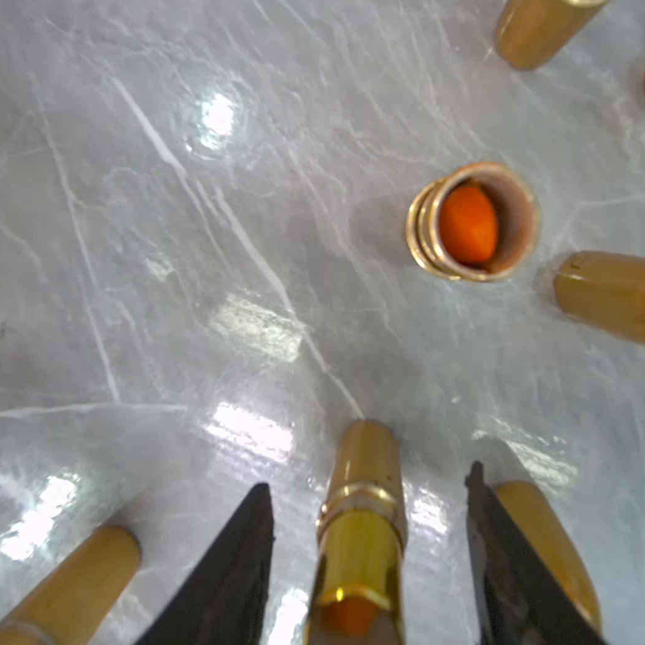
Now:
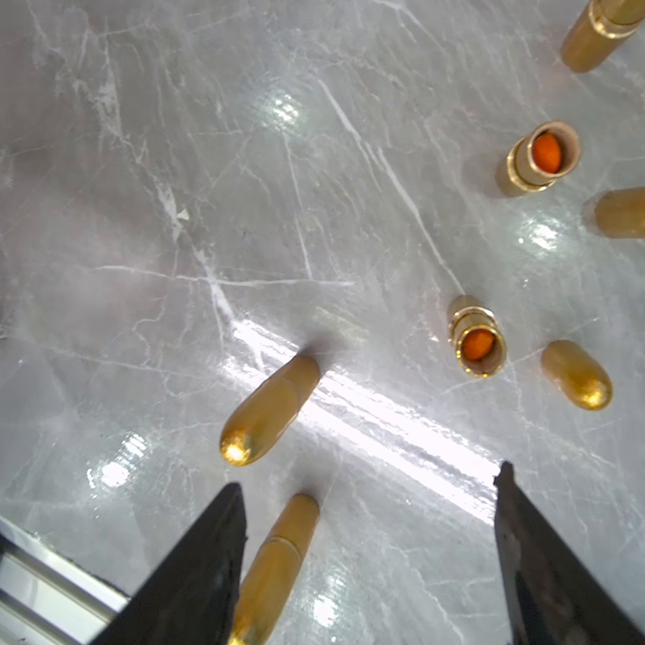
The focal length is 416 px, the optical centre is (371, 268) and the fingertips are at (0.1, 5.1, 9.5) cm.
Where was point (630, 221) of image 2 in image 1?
[618, 313]
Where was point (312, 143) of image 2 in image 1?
[108, 183]
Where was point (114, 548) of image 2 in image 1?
out of view
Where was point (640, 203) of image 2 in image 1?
[637, 291]
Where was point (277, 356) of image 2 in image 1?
[70, 528]
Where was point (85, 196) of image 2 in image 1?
out of view
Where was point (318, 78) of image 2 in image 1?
[112, 76]
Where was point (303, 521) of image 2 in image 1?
out of view
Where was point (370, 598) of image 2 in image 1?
out of view
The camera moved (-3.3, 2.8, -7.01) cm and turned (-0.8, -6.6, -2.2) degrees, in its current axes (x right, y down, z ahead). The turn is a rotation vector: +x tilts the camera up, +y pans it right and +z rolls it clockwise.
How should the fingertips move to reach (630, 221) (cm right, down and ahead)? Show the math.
Same point in image 1: (618, 313)
Lens distortion: small
Corrected for the turn = (618, 313) rotated by (0.8, 6.6, 2.2) degrees = (685, 322)
Parallax in y = 322 - 221 = 101 px
Pixels from centre = 322 - 268 = 54 px
Depth = (focal length * move down - pixels from centre * move ahead) / parallax = (416 * 2.8 - 54 * (-7.01)) / 101 = (1164.8 - (-378.54)) / 101 = 1543.34 / 101 = 15.3 cm
Right of the camera = (x - centre x) * depth / focal length = (630 - 371) * 15.3 / 416 = 9.5 cm
Down from the camera = (y - centre y) * depth / focal length = (221 - 268) * 15.3 / 416 = -1.7 cm
From the fingertips = (right, down, depth) - fingertips = (9.5, -1.7, 15.3) - (0.1, 5.1, 9.5) = (9.4, -6.8, 5.8) cm
Between the fingers? no
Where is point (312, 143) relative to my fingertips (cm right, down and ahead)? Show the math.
Same point in image 1: (108, 183)
Lens distortion: small
Corrected for the turn = (108, 183) rotated by (0.8, 6.6, 2.2) degrees = (173, 174)
Parallax in x = 173 - 312 = -139 px
Pixels from centre = 173 - 371 = -198 px
Depth = (focal length * move right - pixels from centre * move ahead) / parallax = (416 * (-3.3) - (-198) * (-7.01)) / (-139) = (-1372.8 - 1387.98) / (-139) = -2760.78 / (-139) = 19.9 cm
Right of the camera ~ -2.8 cm
Down from the camera ~ -5.6 cm
From the fingertips = (right, down, depth) - fingertips = (-2.8, -5.6, 19.9) - (0.1, 5.1, 9.5) = (-2.9, -10.7, 10.4) cm
Between the fingers? no
